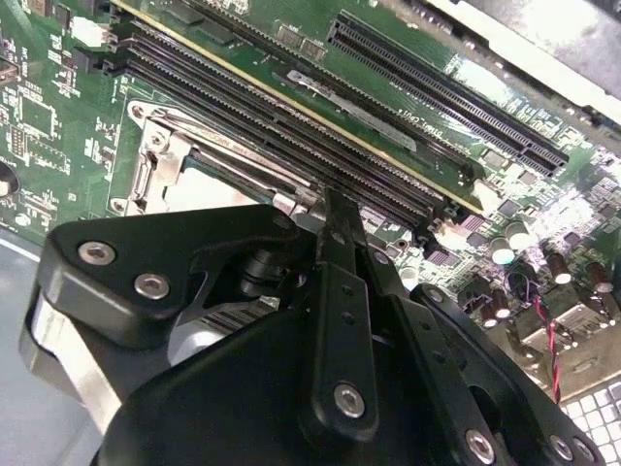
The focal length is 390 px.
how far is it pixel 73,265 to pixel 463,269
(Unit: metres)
approx. 0.16 metres
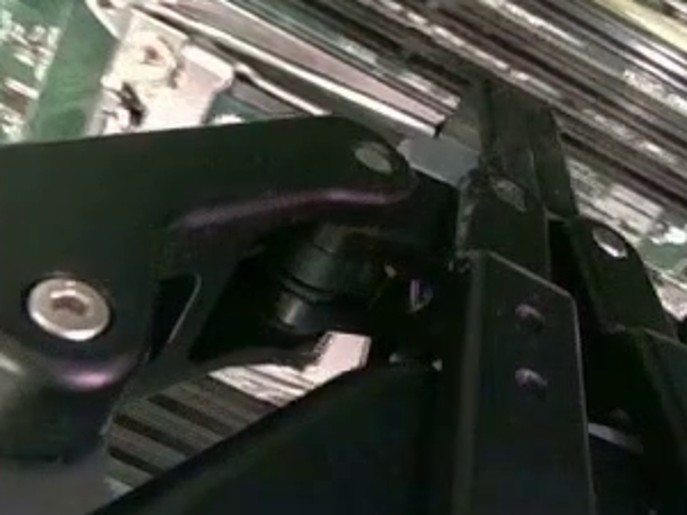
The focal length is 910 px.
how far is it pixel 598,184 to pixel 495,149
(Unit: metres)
approx. 0.05 metres
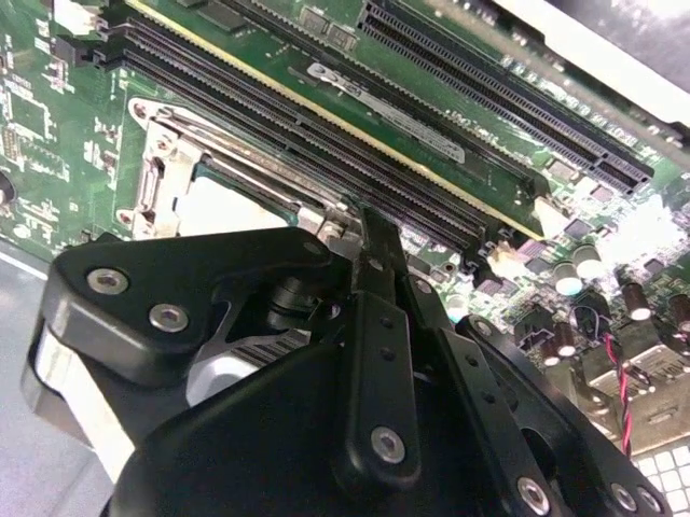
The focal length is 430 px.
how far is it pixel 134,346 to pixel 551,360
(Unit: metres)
approx. 0.15 metres
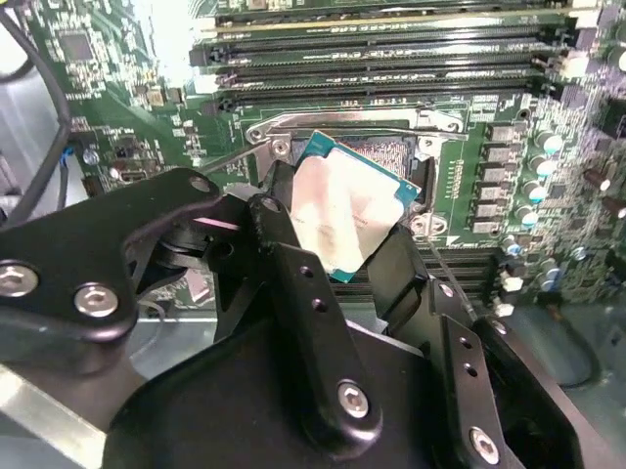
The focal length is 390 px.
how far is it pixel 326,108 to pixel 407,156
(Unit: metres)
approx. 0.05 metres
